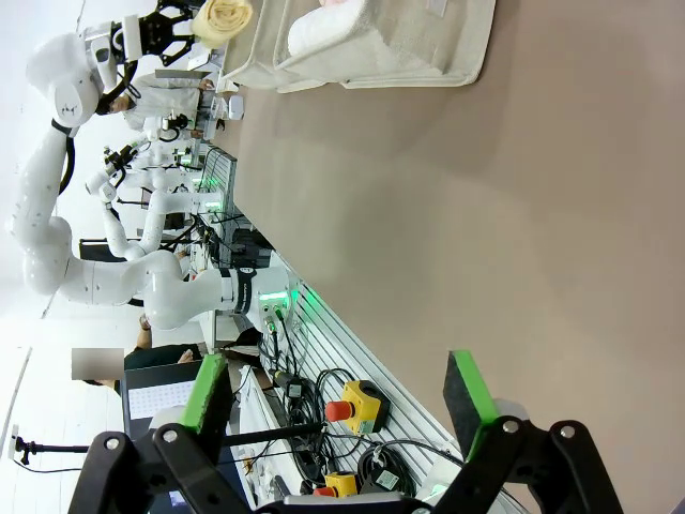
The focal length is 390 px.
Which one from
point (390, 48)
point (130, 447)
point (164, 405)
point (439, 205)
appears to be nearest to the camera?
point (130, 447)

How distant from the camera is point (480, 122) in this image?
322 millimetres

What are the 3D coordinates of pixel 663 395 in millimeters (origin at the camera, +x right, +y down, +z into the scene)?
(201, 82, 175)

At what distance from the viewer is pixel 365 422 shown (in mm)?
676

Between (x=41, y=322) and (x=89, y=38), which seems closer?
(x=89, y=38)

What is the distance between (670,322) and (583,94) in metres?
0.170

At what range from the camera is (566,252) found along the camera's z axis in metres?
0.249

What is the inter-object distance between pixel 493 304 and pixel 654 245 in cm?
14.6

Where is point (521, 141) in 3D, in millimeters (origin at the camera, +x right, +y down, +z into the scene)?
(145, -100, 283)

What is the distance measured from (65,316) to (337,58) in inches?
173.77

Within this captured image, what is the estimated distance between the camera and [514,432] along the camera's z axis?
0.301 ft

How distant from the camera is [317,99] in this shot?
0.627 metres

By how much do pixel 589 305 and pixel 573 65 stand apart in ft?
0.589

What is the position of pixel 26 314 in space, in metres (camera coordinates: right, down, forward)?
(-3.573, 0.554, 3.308)

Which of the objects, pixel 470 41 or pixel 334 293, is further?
pixel 334 293

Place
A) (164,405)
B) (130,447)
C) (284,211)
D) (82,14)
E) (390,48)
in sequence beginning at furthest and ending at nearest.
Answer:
(82,14) → (164,405) → (284,211) → (390,48) → (130,447)

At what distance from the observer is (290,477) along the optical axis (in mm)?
1000

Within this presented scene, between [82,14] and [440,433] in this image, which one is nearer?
[440,433]

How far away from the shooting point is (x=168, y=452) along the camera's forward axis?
0.283 feet

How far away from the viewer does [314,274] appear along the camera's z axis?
61.4 centimetres

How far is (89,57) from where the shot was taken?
49.4 cm

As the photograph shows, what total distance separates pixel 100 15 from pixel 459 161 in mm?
4105

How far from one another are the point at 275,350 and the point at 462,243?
0.851 m
